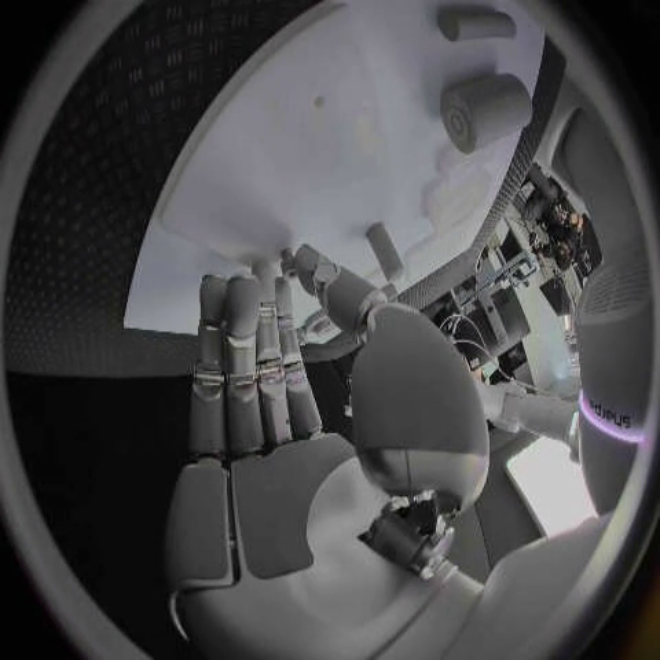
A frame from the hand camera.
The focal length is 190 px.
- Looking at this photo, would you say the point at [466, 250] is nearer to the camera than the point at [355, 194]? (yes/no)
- No.
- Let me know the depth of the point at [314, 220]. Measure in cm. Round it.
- 12 centimeters.
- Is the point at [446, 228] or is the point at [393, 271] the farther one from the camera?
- The point at [446, 228].
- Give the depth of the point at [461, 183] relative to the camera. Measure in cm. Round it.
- 13 centimeters.
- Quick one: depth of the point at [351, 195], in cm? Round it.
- 12 centimeters.
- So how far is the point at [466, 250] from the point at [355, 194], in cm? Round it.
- 37 centimeters.
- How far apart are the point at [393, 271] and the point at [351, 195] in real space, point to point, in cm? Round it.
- 5 centimeters.
